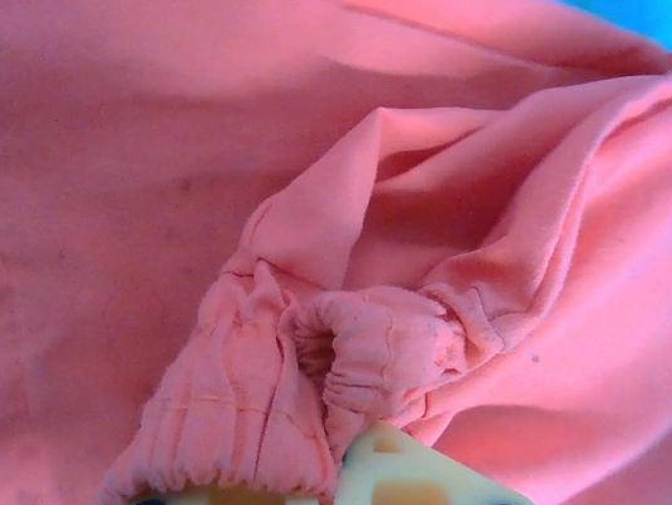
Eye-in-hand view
### Estimate how far from the lens the gathered waistband located at x=353, y=357 is. Use inches. Answer in JSON.
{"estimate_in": 3.4}

### distance camera pixel x=616, y=217
Use inches. Answer in JSON.
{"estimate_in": 5.6}

### How far away does pixel x=110, y=27 sit from the point where this was shot in inches? Answer in JSON.
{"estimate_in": 4.2}

### How much distance separates the camera from pixel x=63, y=377 in inches? Answer in JSON.
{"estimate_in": 4.2}

### Compute the depth difference, pixel x=424, y=229 minus pixel x=46, y=133. Use inches. Answer in JSON.
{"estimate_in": 1.4}

